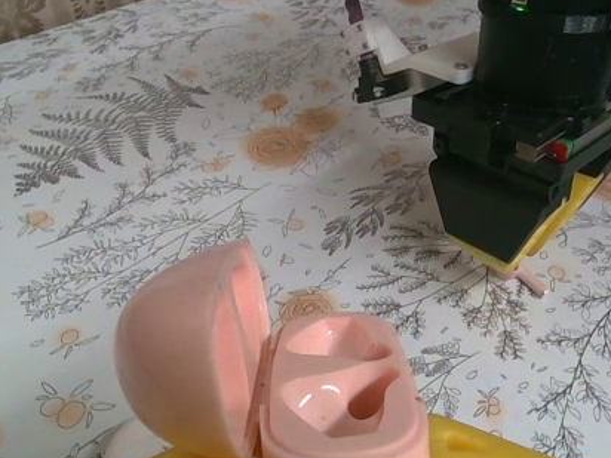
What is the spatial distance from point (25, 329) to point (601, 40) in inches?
11.21

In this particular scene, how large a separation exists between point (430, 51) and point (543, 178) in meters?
0.09

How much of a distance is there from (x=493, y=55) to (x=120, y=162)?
0.25 m

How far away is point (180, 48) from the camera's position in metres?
0.50

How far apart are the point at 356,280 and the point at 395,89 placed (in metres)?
0.10

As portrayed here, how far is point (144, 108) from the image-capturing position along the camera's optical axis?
16.89 inches

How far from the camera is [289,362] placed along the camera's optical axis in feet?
0.26

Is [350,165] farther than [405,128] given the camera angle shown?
No

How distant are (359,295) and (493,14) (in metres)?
0.15

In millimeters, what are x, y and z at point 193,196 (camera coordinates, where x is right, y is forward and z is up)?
(-68, 357, 20)

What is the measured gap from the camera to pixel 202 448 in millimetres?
67

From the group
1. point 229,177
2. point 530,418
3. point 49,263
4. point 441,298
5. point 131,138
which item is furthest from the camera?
point 131,138

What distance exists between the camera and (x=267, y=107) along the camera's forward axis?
0.43m

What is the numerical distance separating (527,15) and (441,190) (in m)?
0.09

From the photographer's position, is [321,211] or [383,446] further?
[321,211]

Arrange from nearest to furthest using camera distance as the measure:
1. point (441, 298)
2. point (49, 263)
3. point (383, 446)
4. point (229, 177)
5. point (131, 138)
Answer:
point (383, 446)
point (441, 298)
point (49, 263)
point (229, 177)
point (131, 138)

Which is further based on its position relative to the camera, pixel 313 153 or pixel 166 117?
pixel 166 117

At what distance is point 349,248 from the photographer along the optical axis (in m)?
0.32

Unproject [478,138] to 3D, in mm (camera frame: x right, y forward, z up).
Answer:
(69, 226, 36)

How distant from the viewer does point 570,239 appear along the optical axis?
327 millimetres

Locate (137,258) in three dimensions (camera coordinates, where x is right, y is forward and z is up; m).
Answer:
(-0.091, 0.320, -0.016)

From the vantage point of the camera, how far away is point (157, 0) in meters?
0.57

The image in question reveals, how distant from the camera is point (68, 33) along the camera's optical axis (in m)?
0.52
